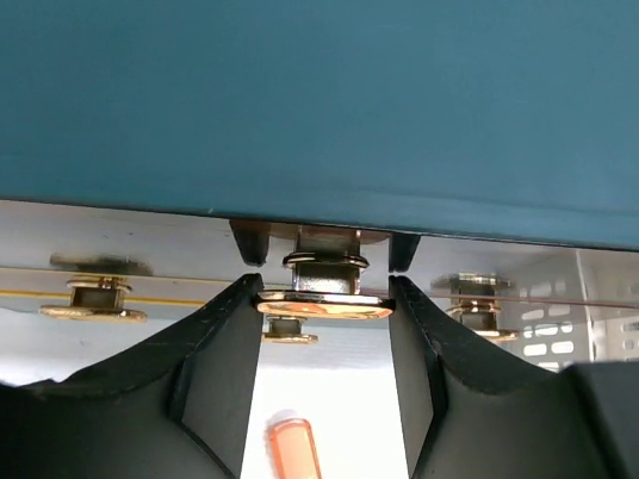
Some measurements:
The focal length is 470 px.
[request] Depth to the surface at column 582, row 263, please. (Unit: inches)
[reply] about 5.0 in
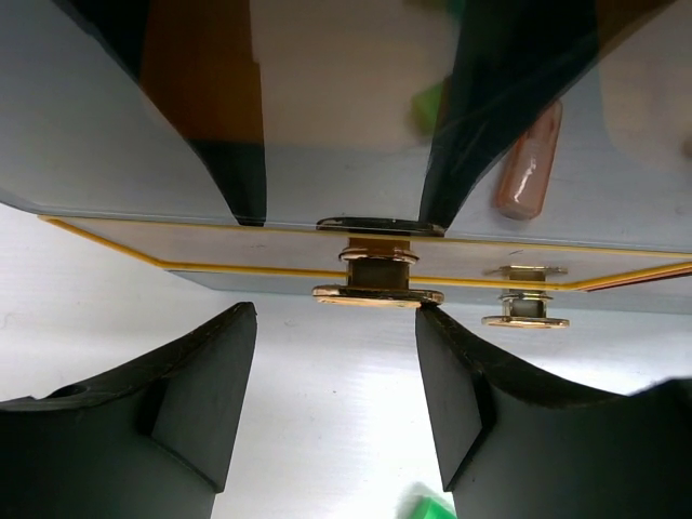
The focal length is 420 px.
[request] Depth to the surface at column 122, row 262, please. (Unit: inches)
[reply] about 9.6 in
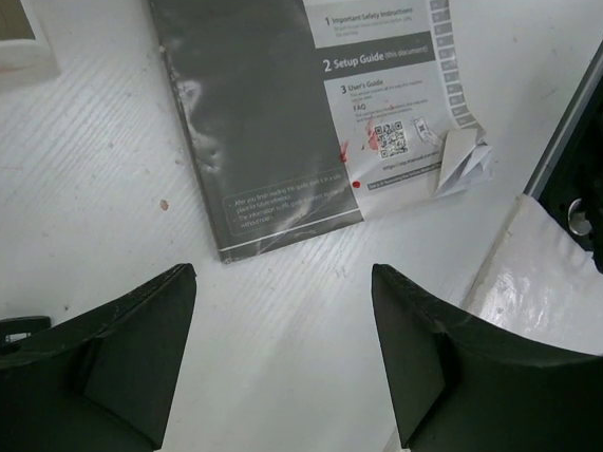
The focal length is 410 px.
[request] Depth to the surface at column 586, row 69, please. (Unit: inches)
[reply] about 13.6 in
